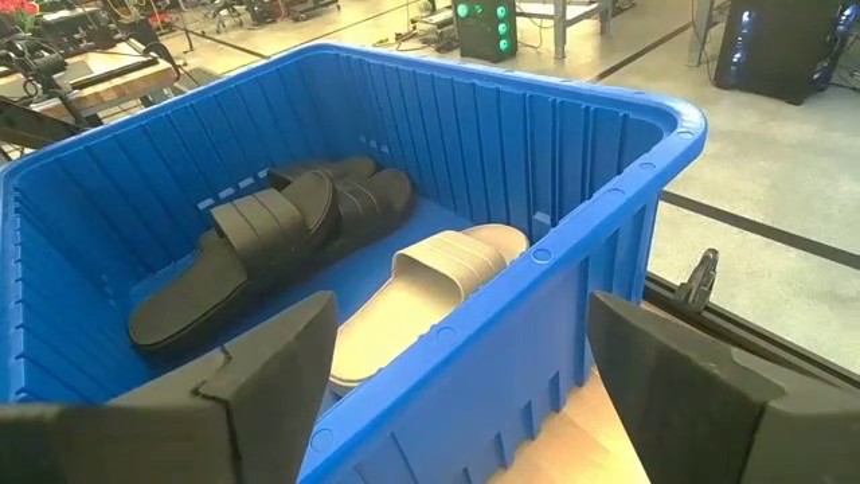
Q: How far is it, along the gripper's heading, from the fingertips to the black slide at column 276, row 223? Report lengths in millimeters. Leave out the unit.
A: 349
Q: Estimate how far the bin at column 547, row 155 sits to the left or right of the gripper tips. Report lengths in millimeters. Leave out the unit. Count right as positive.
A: 101
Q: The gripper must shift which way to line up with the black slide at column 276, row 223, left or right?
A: left
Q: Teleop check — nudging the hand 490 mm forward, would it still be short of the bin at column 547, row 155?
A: No
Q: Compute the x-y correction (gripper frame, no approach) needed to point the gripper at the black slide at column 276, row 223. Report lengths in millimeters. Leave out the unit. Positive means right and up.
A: -176, -93
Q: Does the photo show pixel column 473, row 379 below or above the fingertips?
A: Below
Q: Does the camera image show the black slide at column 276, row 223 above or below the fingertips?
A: Above
